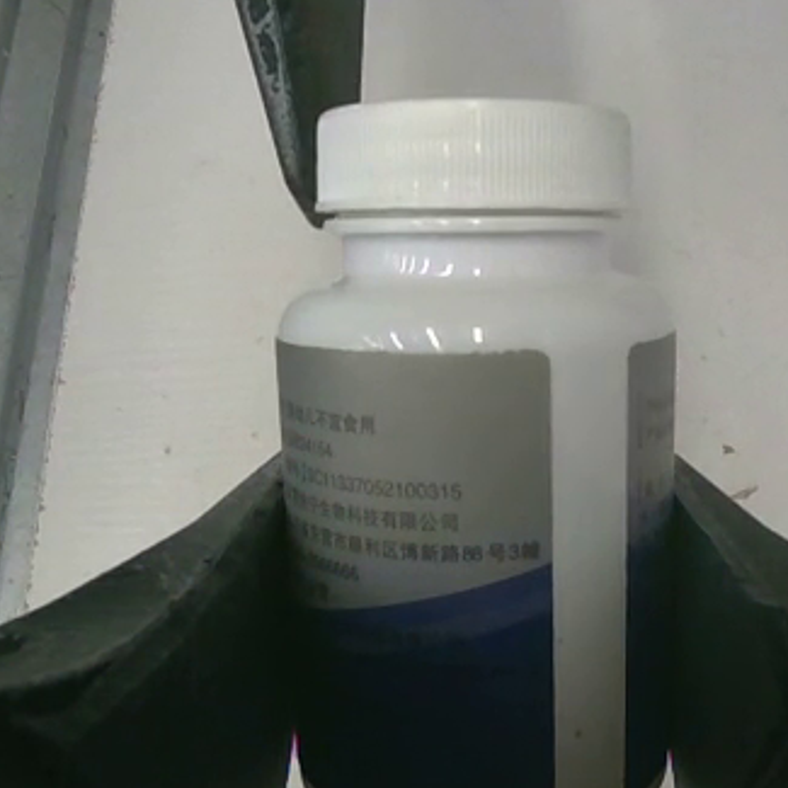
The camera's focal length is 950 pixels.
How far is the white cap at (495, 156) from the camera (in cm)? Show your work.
True size ≈ 3.6 cm
Edges: (318, 156), (629, 156)
Size in the image = 629 - 318 = 311 px
Distance from the camera = focal length * true size / size in the image = 950 * 3.6 / 311 = 11.0 cm
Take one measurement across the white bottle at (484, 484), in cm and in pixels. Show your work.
True size ≈ 4.6 cm
Edges: (287, 484), (670, 484)
Size in the image = 670 - 287 = 383 px
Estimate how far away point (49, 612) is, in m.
0.087
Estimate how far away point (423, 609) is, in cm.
10.2
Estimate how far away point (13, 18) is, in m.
0.397
